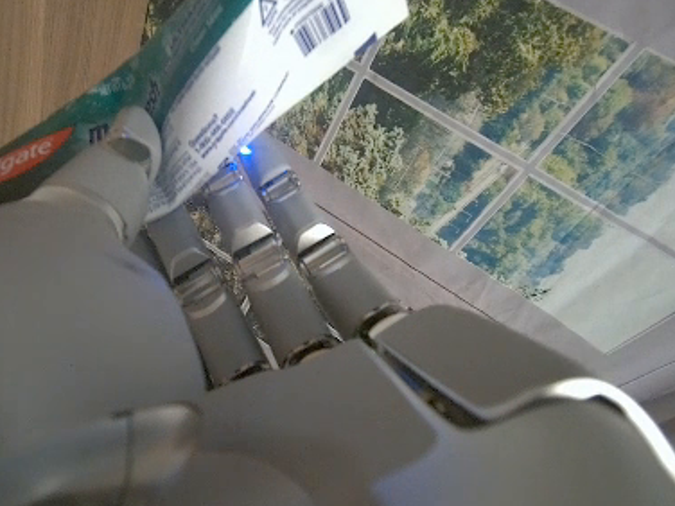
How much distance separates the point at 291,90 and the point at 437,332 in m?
0.069

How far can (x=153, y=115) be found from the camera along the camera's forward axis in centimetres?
10.8

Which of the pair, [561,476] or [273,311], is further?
[273,311]

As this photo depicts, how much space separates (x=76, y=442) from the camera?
3.9 centimetres

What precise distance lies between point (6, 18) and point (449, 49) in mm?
426

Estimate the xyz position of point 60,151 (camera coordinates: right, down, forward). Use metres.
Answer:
(-0.089, -0.031, 0.114)

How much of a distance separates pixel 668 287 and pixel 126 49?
2.176 feet

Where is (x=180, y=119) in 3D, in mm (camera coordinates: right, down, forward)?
(-44, -34, 106)

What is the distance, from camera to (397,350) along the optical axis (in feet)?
0.273

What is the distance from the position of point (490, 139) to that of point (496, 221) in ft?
0.285

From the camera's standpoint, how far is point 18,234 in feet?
0.166

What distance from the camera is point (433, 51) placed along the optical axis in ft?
1.472

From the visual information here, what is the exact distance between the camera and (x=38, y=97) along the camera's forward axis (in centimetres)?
39.7

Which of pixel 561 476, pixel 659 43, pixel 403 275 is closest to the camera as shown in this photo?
pixel 561 476

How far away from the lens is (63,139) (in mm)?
115

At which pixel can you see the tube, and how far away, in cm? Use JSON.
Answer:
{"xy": [212, 85], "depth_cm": 10.2}

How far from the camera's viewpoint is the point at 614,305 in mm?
519

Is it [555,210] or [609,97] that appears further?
[555,210]
